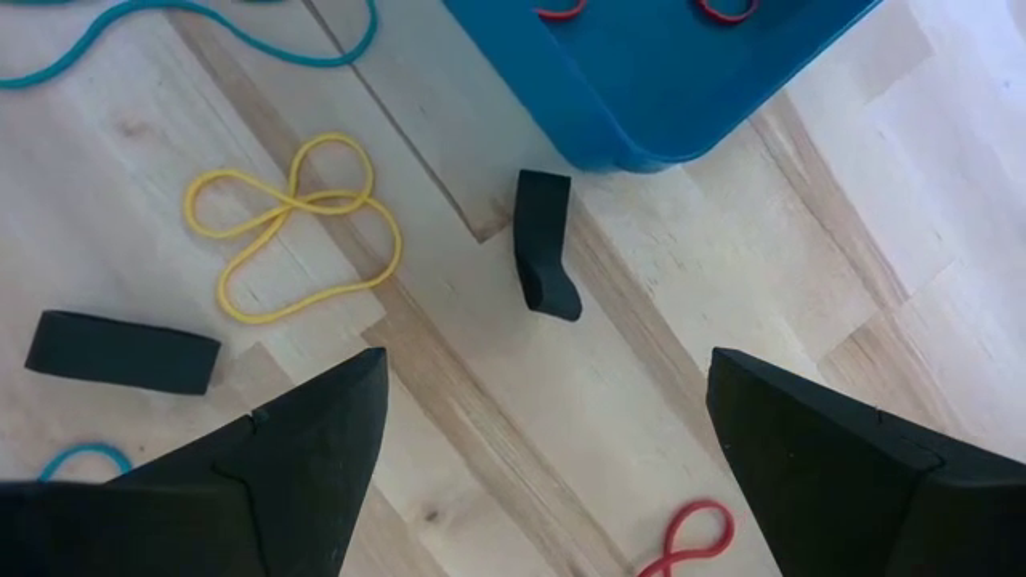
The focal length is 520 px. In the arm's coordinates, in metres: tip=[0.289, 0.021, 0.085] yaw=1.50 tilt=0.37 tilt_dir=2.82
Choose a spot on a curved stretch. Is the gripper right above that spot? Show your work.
Curved stretch: pixel (55, 72)
Going straight down, the gripper lands at: (512, 335)
Gap right in the image ≈ -0.163 m
Gap up in the image ≈ 0.095 m
Image right, in the arm's axes = (cos(yaw), sin(yaw)) = (cos(1.50), sin(1.50)) = (0.071, 0.997)
Image up, in the arm's axes = (-sin(yaw), cos(yaw)) = (-0.997, 0.071)
Move = gap right · image right + gap up · image up = -0.163 · (0.071, 0.997) + 0.095 · (-0.997, 0.071) = (-0.106, -0.156) m
New position = tip + move = (0.289, 0.021) + (-0.106, -0.156) = (0.183, -0.135) m
Length of the move = √((-0.106)² + (-0.156)²) = 0.189 m
Lined up (within 0.02 m)? 0.189 ≥ 0.02, so no
